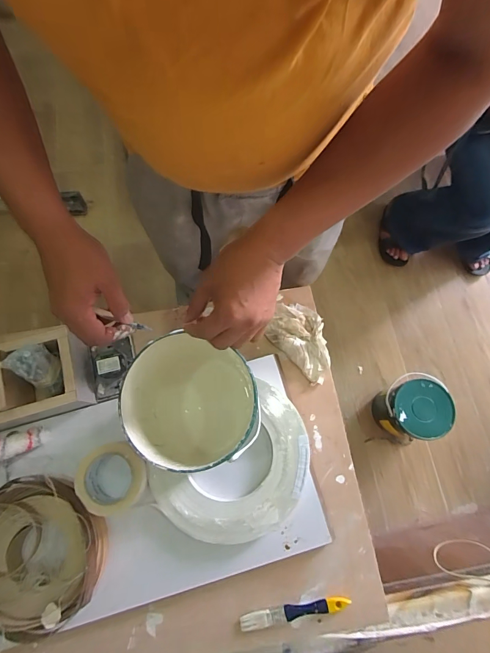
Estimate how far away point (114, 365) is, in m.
0.645
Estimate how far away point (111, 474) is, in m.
0.567
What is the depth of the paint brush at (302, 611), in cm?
56.8
